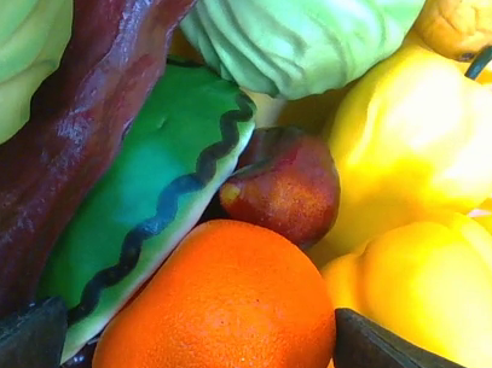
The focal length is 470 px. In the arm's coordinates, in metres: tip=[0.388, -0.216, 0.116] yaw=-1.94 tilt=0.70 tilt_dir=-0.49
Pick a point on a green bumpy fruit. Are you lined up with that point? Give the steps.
Green bumpy fruit: pixel (291, 30)
Where the gripper would land, going straight down: (196, 313)
Offset right in the picture ≈ 0.028 m
Offset up in the picture ≈ 0.087 m
Picture right, in the arm's axes = (cos(yaw), sin(yaw)) = (cos(-1.94), sin(-1.94)) = (-0.361, -0.933)
Picture up, in the arm's axes = (-sin(yaw), cos(yaw)) = (0.933, -0.361)
Move = offset right · picture right + offset up · picture up = 0.028 · (-0.361, -0.933) + 0.087 · (0.933, -0.361) = (0.071, -0.058) m
Goal = tip + move = (0.388, -0.216) + (0.071, -0.058) = (0.459, -0.274) m
Distance to move = √(0.071² + (-0.058)²) = 0.092 m
Lined up (within 0.02 m)? 0.092 ≥ 0.02, so no
